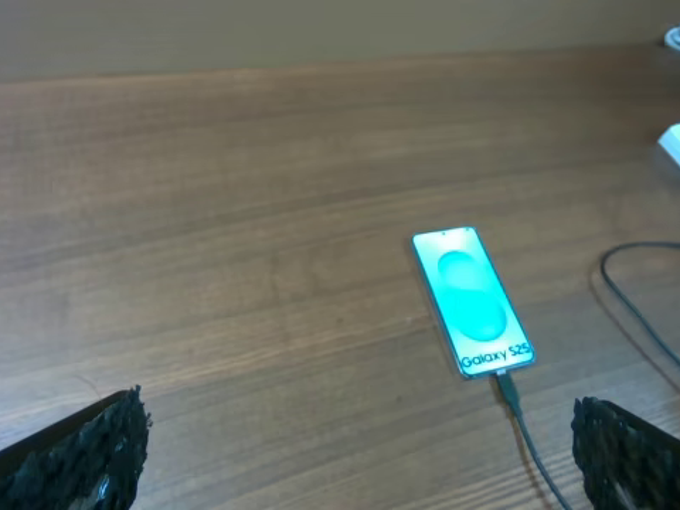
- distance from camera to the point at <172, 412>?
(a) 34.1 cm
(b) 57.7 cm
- a
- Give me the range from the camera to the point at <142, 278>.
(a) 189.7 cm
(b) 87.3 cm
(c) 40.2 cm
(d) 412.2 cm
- c
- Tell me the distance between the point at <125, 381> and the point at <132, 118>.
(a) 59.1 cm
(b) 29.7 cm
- b
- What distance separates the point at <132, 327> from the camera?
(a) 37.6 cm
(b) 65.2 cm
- a
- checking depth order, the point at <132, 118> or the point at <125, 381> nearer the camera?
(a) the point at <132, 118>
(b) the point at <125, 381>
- b
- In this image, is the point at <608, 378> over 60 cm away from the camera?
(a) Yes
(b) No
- b
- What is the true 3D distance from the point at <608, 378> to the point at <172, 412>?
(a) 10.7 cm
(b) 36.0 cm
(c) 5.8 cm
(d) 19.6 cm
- b
